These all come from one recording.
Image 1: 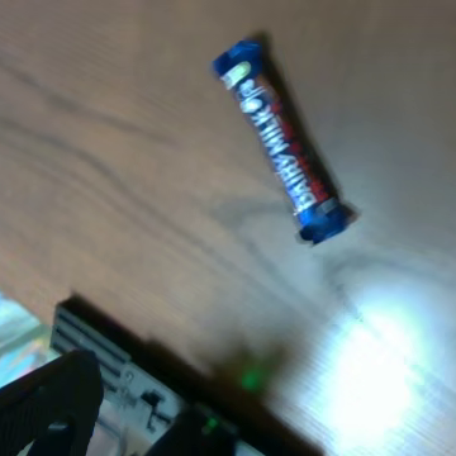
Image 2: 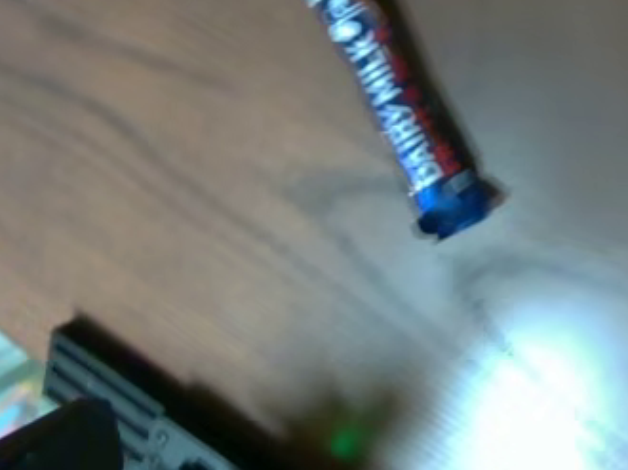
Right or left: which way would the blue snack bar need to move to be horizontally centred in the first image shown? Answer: left
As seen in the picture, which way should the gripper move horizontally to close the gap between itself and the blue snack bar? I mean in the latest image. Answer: right
